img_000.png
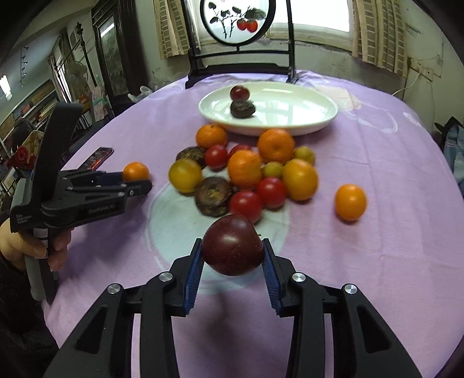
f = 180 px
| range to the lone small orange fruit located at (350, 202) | 14.0 centimeters. |
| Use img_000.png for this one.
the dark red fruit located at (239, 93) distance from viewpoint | 32.1 centimeters. |
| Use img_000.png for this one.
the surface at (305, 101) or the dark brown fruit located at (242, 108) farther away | The surface at (305, 101). |
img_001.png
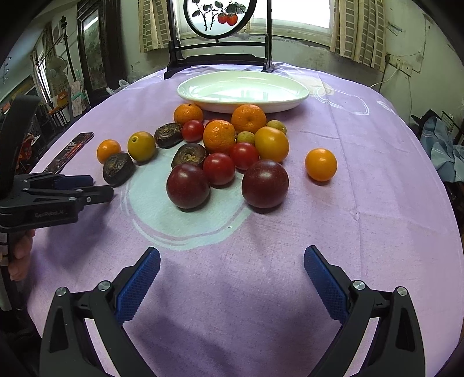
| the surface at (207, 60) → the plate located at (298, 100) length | 44.2 centimeters. |
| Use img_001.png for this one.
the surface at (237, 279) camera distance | 12.0 centimeters. |
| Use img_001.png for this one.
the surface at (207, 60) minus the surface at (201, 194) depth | 32.8 centimeters. |
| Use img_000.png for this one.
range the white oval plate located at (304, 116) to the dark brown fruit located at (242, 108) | 11.3 centimeters. |
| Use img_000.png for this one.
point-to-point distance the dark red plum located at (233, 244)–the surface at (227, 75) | 62.5 centimeters. |
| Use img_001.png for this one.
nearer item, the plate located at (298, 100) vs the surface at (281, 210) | The surface at (281, 210). |
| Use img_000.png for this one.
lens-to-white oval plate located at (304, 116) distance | 28.0 centimeters. |
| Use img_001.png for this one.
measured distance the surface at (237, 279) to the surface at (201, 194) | 7.4 centimeters. |
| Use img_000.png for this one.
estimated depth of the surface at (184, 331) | 10.9 centimeters. |
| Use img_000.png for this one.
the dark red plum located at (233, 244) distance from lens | 9.7 centimeters. |
